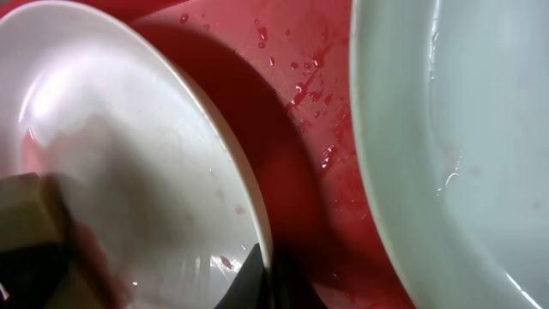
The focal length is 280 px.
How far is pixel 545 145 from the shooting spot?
2.39 inches

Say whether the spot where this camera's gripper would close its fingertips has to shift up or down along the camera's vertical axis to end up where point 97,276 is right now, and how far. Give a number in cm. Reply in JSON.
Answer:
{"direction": "down", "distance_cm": 2.9}

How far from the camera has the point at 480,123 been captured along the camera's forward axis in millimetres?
63

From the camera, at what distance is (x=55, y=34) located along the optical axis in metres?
0.12

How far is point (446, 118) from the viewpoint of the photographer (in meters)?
0.07

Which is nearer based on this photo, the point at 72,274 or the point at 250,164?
the point at 250,164

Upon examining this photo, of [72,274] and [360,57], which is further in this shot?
[72,274]

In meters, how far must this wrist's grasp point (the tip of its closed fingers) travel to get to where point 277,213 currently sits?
0.01

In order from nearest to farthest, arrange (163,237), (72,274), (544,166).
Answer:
(544,166)
(163,237)
(72,274)

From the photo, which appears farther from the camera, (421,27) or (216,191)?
(216,191)

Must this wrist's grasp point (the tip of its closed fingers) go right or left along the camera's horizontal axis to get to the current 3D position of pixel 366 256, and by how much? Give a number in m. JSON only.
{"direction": "right", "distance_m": 0.029}

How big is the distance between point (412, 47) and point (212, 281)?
103mm

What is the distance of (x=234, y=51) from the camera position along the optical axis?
0.09 meters

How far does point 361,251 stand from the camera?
85mm

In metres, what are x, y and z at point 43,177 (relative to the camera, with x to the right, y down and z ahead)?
(-0.123, 0.013, 0.148)

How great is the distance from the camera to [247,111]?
0.09 meters

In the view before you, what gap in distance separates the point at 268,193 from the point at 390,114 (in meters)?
0.05

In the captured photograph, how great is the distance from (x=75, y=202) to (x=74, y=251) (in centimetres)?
2.8

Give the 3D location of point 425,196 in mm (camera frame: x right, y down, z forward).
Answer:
(38, 11, 69)

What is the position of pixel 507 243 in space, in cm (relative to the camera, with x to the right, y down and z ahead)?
(5.7, 2.2, 6.7)

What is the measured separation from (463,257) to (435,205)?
0.60 inches

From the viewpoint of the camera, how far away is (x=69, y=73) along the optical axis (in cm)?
12.4

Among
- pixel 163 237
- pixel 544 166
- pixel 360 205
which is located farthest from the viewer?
pixel 163 237

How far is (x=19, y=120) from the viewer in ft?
0.49

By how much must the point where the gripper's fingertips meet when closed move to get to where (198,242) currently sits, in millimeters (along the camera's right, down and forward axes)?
(-28, 0, 13)

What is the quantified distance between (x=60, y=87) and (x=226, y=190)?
3.92 inches

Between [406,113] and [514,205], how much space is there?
3.3 centimetres
